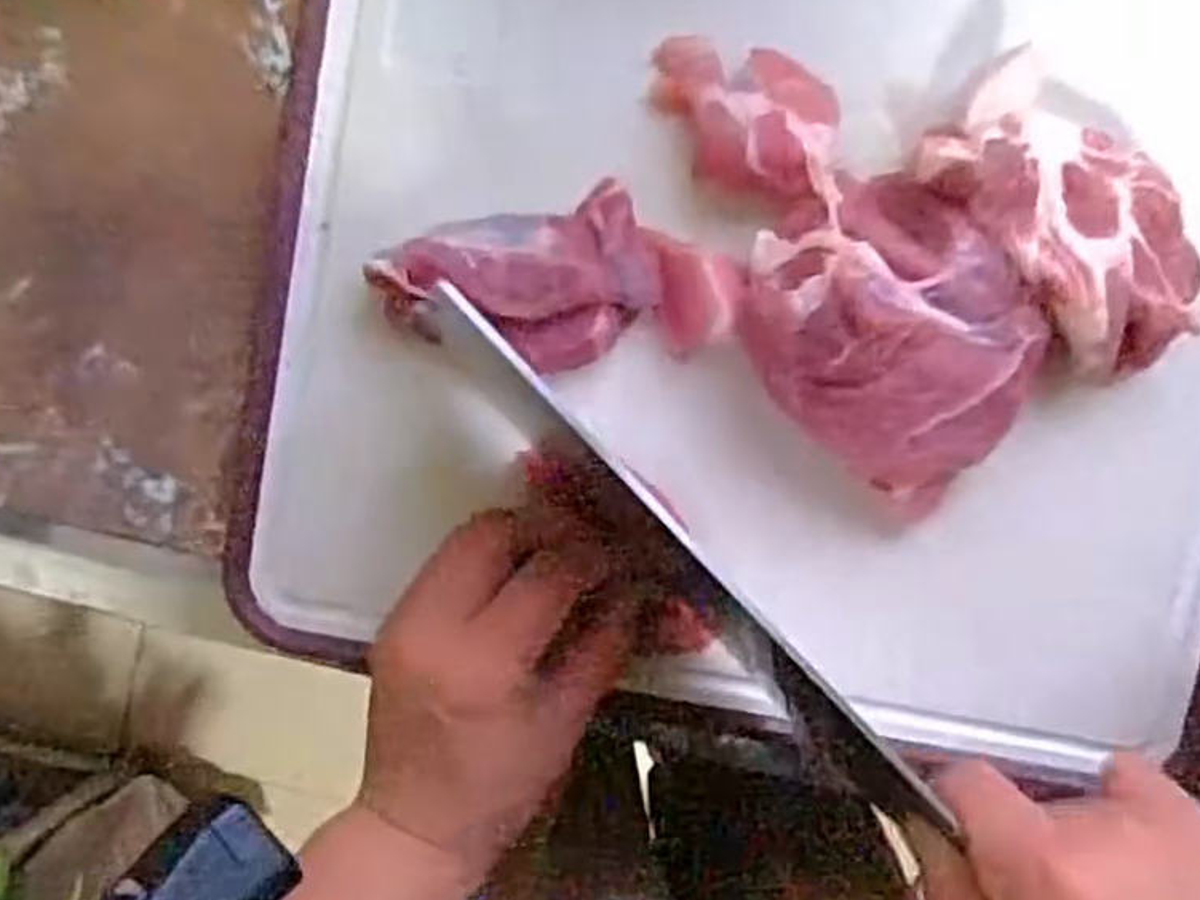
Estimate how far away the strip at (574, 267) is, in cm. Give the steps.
Opposite edges: (393, 317), (727, 262)
True size ~ 11.3 cm
Size in the image = sqrt((727 - 393)**2 + (317 - 262)**2) = 338 px
Focal length ~ 1120 px
Depth = focal length * true size / size in the image = 1120 * 11.3 / 338 = 37.4 cm
